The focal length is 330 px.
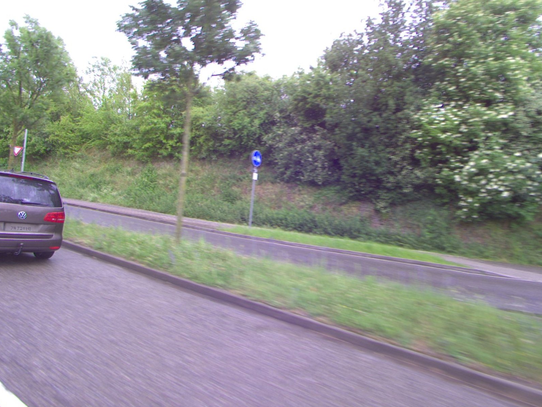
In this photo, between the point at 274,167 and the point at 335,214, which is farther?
the point at 274,167

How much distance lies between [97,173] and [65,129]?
5.57 meters

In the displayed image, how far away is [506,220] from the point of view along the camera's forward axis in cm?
1265

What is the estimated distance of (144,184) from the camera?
70.9ft

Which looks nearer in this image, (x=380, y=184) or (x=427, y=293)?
(x=427, y=293)

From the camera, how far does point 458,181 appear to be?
12300 millimetres

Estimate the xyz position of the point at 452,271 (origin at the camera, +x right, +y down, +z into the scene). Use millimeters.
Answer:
(4905, 1780, 8873)

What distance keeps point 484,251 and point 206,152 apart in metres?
15.6

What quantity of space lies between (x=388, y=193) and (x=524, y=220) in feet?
16.4

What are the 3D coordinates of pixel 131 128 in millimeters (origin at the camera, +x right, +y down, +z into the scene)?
(-9784, -5088, 23884)

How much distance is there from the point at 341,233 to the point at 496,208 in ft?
19.2

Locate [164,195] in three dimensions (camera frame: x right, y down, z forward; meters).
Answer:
(-6.53, -0.49, 20.76)

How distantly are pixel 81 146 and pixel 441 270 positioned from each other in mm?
28417

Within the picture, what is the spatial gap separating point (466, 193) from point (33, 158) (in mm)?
33145

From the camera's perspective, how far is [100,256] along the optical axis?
24.4 ft

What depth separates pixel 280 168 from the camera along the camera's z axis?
17107 mm

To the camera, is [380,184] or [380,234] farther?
[380,184]

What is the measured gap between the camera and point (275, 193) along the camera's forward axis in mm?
17563

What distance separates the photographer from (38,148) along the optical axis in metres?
27.9

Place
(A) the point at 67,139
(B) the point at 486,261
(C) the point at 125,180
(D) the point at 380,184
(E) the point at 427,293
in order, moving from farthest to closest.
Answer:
(A) the point at 67,139
(C) the point at 125,180
(D) the point at 380,184
(B) the point at 486,261
(E) the point at 427,293

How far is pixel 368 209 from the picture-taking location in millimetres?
14965

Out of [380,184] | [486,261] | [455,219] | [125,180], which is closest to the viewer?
[486,261]

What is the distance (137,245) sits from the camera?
7538 mm
